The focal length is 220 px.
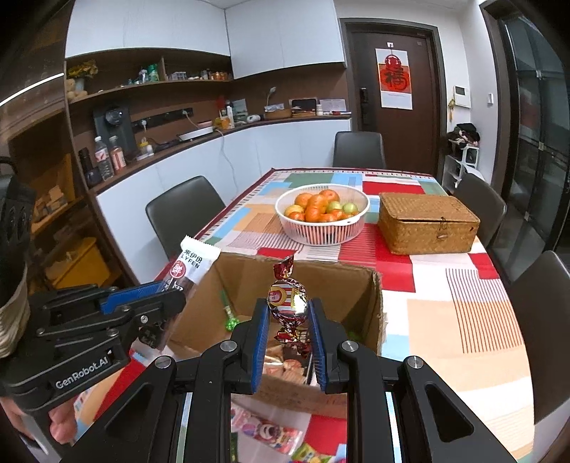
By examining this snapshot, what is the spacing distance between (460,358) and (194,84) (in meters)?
2.185

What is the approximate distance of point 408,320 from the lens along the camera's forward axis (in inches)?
12.78

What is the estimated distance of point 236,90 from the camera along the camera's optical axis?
185.3 centimetres

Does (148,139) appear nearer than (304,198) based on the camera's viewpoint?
No

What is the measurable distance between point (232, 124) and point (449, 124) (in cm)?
201.8

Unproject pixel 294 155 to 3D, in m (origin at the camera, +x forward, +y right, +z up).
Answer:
(1.880, 0.061, 0.814)

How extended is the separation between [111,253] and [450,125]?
9.201ft

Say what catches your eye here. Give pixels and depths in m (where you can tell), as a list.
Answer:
- foil-wrapped candy (287, 299): 0.110 m
- box (374, 303)

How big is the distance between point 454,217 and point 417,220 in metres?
0.109

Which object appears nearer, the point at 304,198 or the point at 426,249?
the point at 426,249

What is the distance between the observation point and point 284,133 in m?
1.779

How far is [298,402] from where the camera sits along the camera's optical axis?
182 mm

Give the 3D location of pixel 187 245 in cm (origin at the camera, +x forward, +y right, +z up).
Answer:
(16.0, -7.9, 0.0)

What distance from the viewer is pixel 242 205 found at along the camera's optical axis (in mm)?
797

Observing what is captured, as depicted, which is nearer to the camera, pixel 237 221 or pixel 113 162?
pixel 237 221

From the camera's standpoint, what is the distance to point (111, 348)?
0.218ft

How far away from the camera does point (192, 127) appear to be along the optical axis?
1601 millimetres

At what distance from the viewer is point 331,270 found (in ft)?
0.830
